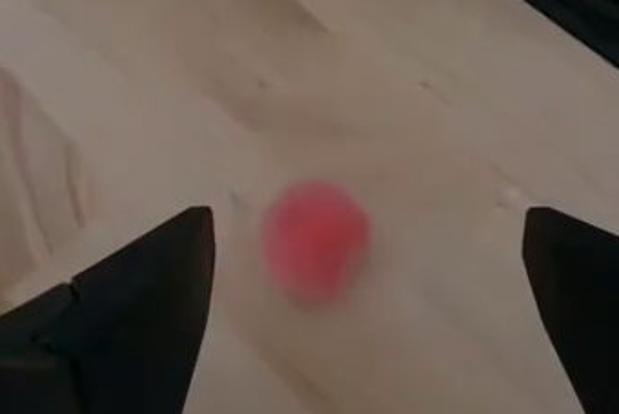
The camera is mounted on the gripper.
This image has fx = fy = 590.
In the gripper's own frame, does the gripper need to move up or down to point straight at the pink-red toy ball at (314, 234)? Down.
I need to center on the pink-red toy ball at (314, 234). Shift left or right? Left.
